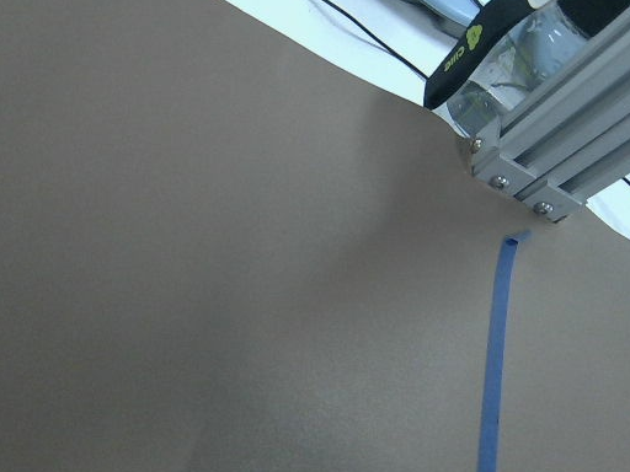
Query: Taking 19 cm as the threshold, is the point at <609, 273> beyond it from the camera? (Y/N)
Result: Y
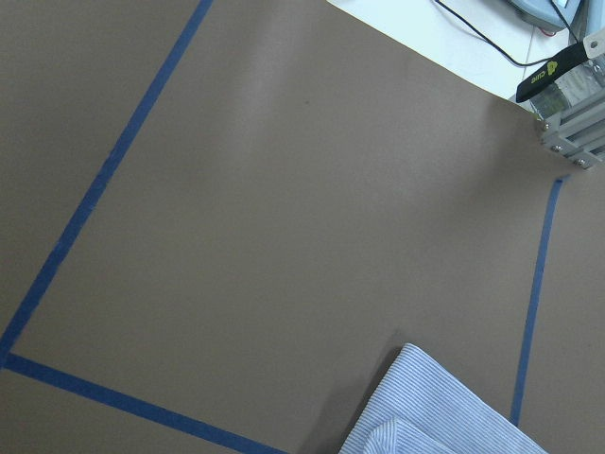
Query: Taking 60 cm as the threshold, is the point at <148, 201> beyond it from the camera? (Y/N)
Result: N
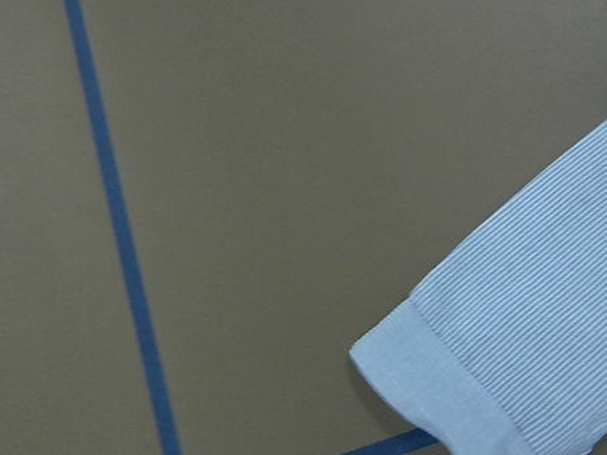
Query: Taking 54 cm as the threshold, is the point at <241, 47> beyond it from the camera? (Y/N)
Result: N
